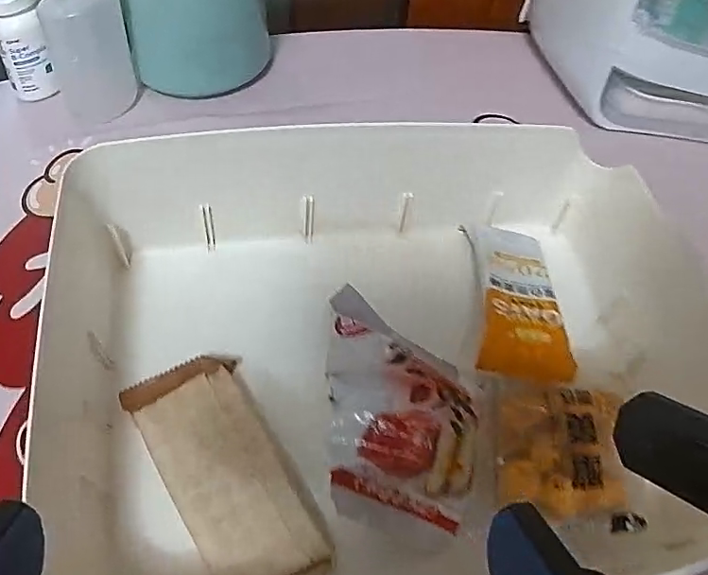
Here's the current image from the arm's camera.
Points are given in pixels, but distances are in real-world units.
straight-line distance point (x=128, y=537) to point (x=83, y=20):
13.2 inches
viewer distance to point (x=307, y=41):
19.5 inches
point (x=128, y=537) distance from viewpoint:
9.6 inches
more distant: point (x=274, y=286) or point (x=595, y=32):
point (x=595, y=32)
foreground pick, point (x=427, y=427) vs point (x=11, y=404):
point (x=427, y=427)
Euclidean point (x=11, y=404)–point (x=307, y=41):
15.4 inches
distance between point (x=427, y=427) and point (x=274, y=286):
5.6 inches
